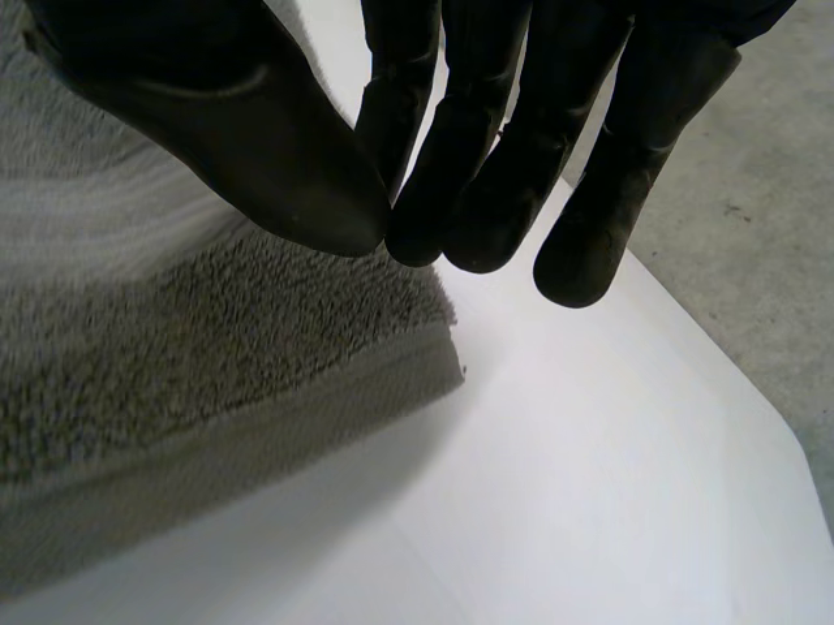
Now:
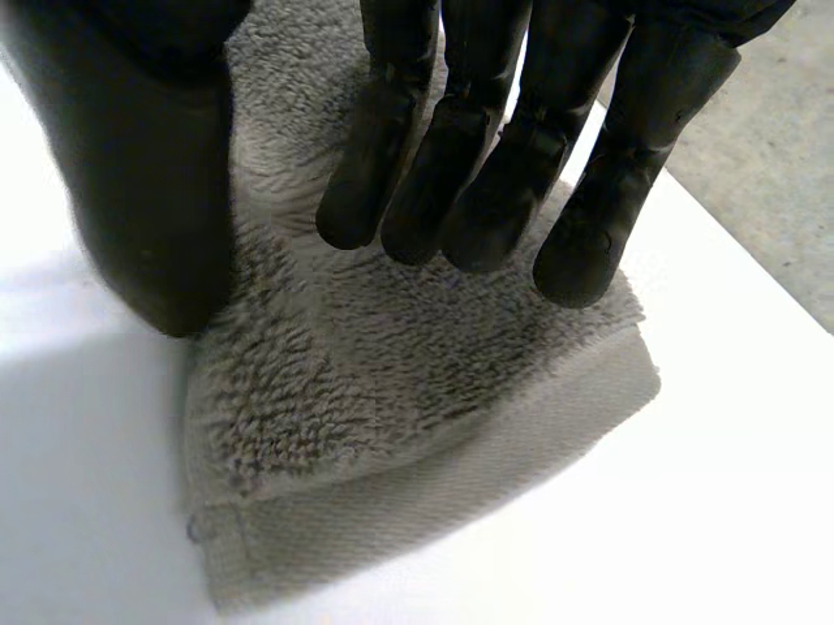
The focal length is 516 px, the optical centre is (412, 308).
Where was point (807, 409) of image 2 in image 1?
[653, 386]
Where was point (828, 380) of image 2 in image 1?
[677, 358]
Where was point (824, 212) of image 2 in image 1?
[682, 208]
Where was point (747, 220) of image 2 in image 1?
hidden
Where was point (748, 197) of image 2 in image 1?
hidden
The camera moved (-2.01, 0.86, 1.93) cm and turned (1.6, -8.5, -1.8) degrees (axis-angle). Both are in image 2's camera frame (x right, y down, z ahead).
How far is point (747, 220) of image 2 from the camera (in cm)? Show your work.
In image 1: hidden, so can't triangulate
Estimated depth ~ 54.6 cm
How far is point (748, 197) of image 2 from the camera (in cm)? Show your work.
In image 1: hidden, so can't triangulate
Estimated depth ~ 54.1 cm
